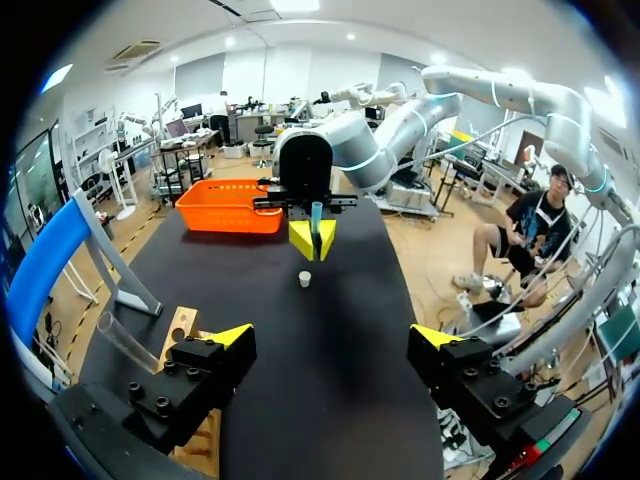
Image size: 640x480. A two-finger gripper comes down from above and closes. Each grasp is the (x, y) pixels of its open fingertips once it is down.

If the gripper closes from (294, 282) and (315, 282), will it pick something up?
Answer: Yes

